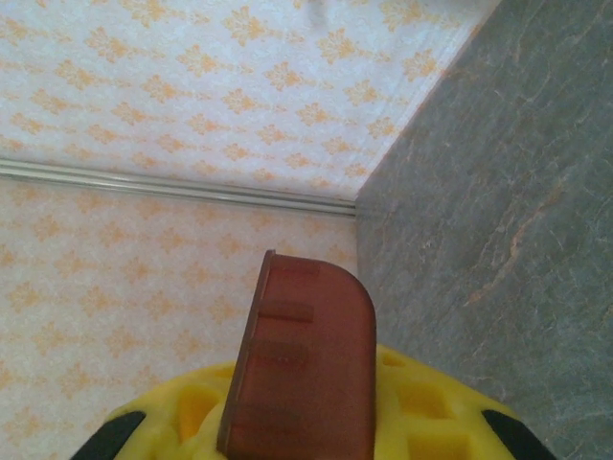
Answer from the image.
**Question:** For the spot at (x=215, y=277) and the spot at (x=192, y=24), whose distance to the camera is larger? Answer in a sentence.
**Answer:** The spot at (x=215, y=277), it's more distant.

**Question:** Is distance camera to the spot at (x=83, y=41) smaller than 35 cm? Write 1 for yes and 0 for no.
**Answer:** 0

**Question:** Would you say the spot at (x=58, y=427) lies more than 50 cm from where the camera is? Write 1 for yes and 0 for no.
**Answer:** 1

